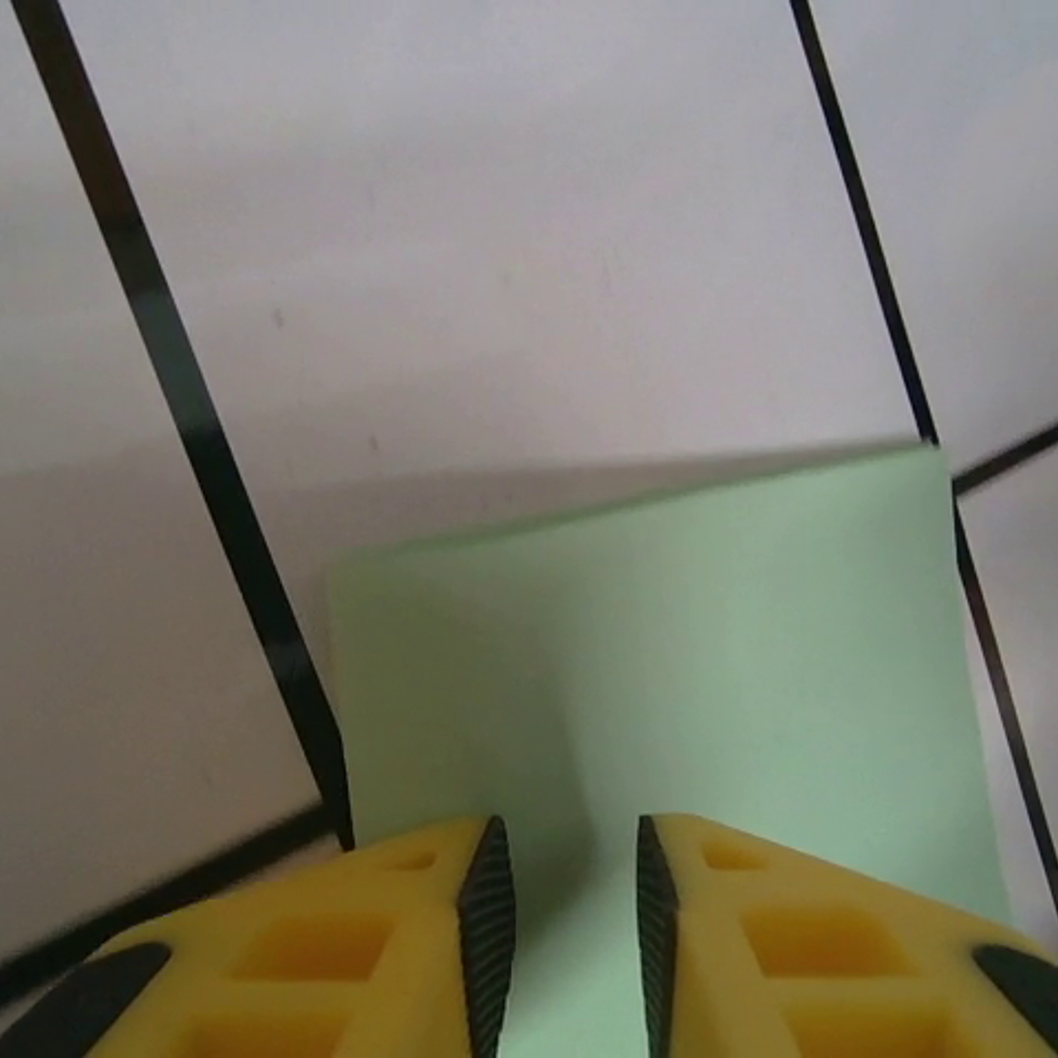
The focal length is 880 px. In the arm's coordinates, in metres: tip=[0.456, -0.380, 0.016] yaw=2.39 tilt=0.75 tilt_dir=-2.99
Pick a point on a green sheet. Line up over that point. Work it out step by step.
Green sheet: at (693, 664)
Spot straight below the gripper: (545, 841)
Error right in the image ≈ 0.020 m
Error up in the image ≈ 0.020 m
Image right, in the arm's axes = (cos(yaw), sin(yaw)) = (cos(2.39), sin(2.39)) = (-0.731, 0.683)
Image up, in the arm's axes = (-sin(yaw), cos(yaw)) = (-0.683, -0.731)
Move = error right × image right + error up × image up = 0.020 × (-0.731, 0.683) + 0.020 × (-0.683, -0.731) = (-0.028, -0.001) m
Goal = tip + move = (0.456, -0.380) + (-0.028, -0.001) = (0.428, -0.381) m
Distance to move = √((-0.028)² + (-0.001)²) = 0.028 m
Lined up before moving (within 0.02 m)? 0.028 ≥ 0.02, so no
